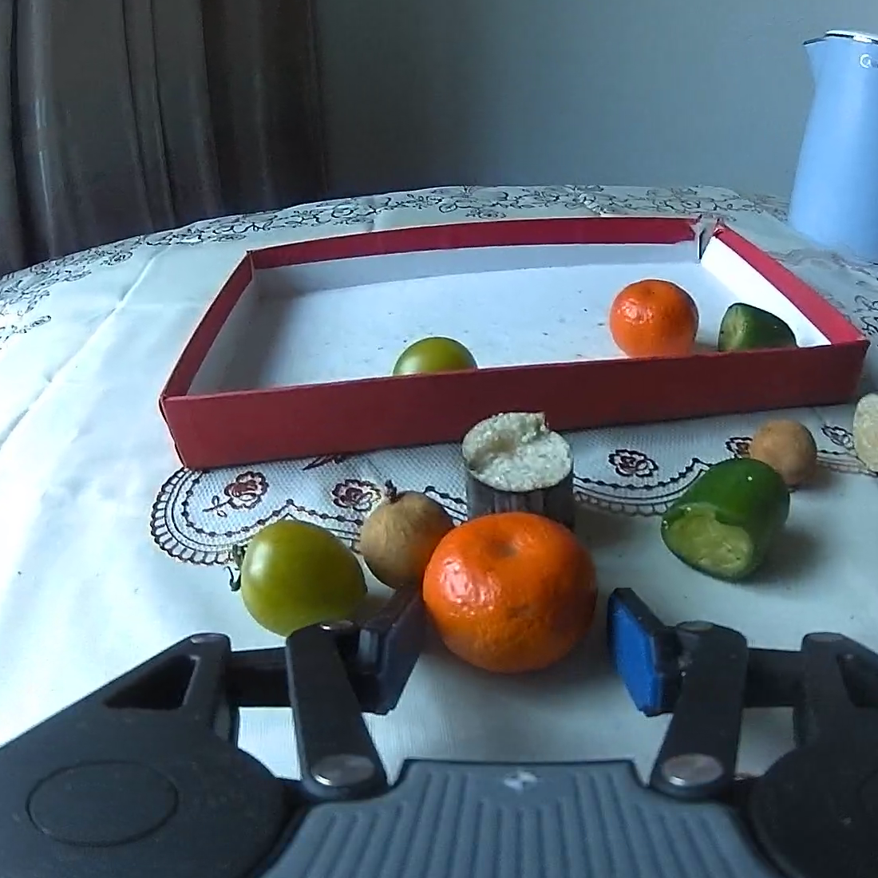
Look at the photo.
**Would tapping the red-rimmed tray seen at x=285, y=365 from the right move it closer to the middle of the image?**
no

**To stop the green fruit seen at x=724, y=527 from being pushed sideways into the orange seen at x=511, y=584, which side of the green fruit seen at x=724, y=527 should a stopper go on, right or left, as the camera sees it?**
left

**A hand sweeping in sideways from the right side of the frame would come level with which one first, the green fruit seen at x=724, y=527 or the orange seen at x=511, y=584?**
the green fruit

